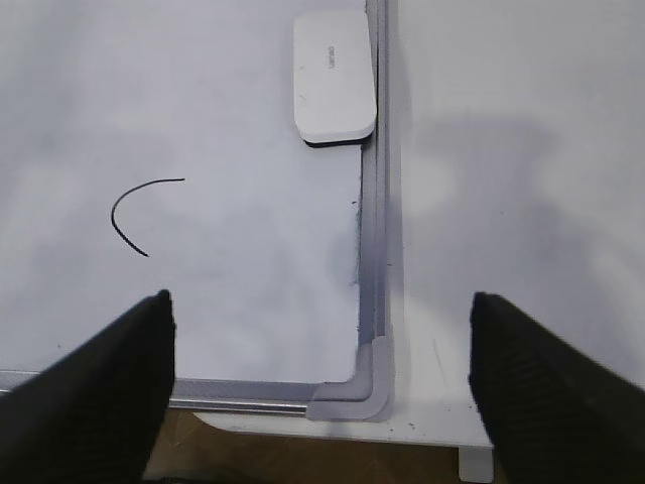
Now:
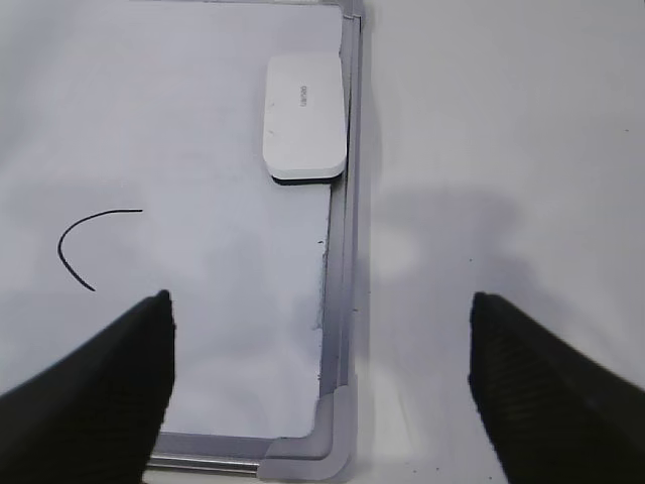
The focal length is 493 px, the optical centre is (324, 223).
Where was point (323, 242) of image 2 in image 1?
[356, 202]
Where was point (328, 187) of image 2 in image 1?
[358, 147]
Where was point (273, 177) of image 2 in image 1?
[305, 141]
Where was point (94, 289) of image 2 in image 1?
[147, 255]
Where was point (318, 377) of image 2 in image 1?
[357, 328]
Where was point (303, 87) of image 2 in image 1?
[331, 47]
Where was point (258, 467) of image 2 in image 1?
[306, 409]
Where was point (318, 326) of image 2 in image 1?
[355, 282]
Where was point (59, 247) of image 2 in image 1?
[112, 217]
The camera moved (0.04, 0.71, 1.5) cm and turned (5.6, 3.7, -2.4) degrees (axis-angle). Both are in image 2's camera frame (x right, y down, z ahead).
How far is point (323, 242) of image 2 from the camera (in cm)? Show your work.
In image 1: (356, 202)
Lens distortion: small
Corrected for the turn = (356, 202) rotated by (-5.6, -3.7, 2.4) degrees = (324, 251)
Parallax in y = 251 - 242 = 9 px, too small to triangulate
Depth by eye ≈ 34.4 cm
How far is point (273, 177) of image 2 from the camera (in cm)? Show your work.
In image 1: (305, 141)
Lens distortion: small
Corrected for the turn = (305, 141) rotated by (-5.6, -3.7, 2.4) degrees = (276, 188)
Parallax in y = 188 - 177 = 11 px
Pixels from centre = 188 - 223 = -35 px
Depth = (focal length * move down - pixels from centre * move ahead) / parallax = (493 * 0.71 - (-35) * 1.5) / 11 = (350.03 - (-52.5)) / 11 = 402.53 / 11 = 36.6 cm
